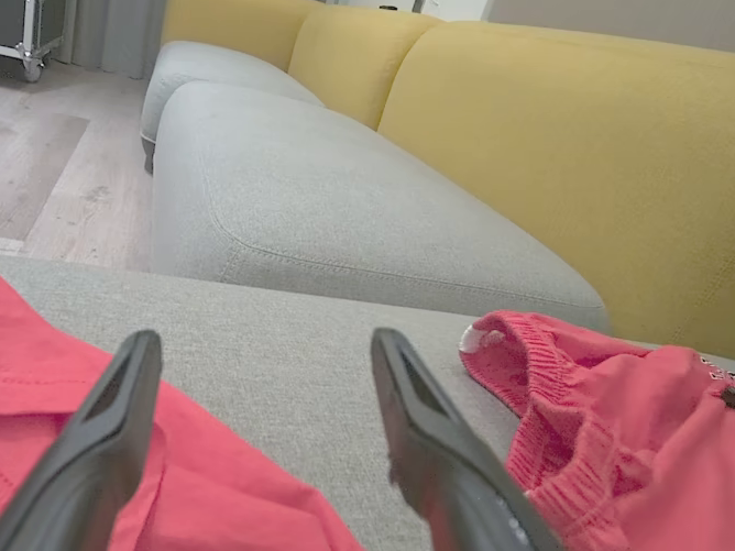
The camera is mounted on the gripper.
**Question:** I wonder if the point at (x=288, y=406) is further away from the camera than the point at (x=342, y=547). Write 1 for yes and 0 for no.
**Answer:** 1

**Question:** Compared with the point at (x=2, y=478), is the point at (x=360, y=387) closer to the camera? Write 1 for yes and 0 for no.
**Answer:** 0

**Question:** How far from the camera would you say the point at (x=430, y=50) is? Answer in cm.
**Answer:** The point at (x=430, y=50) is at a depth of 145.1 centimetres.

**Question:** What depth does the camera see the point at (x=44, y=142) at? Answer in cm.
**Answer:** In camera coordinates, the point at (x=44, y=142) has a depth of 158.2 centimetres.

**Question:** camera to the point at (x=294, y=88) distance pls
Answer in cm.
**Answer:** The estimated depth of the point at (x=294, y=88) from the camera is 182.9 centimetres.

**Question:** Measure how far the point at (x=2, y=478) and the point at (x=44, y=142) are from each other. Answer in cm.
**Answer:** The distance from the point at (x=2, y=478) to the point at (x=44, y=142) is 179.4 centimetres.

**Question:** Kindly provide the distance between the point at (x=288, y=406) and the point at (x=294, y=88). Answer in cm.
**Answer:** As the crow flies, the point at (x=288, y=406) to the point at (x=294, y=88) is 174.1 centimetres.

